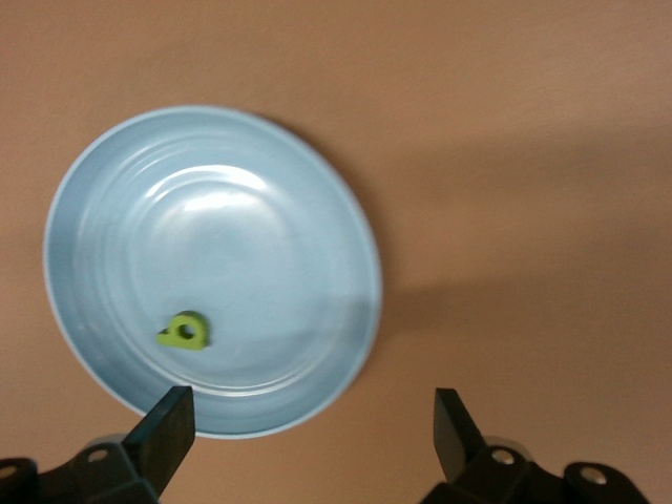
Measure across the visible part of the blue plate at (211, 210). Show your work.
True size ≈ 19.9 cm
Opposite edges: (48, 212), (376, 329)
Apparent size = √((376 - 48)² + (329 - 212)²) = 348 px
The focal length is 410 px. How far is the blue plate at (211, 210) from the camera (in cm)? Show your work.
Depth = focal length × true size / apparent size = 410 × 19.9 / 348 = 23.4 cm
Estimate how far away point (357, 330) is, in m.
0.237
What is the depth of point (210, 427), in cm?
26.2
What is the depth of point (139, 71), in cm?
23.5
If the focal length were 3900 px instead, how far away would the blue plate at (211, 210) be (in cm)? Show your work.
Depth = focal length × true size / apparent size = 3900 × 19.9 / 348 = 223.0 cm
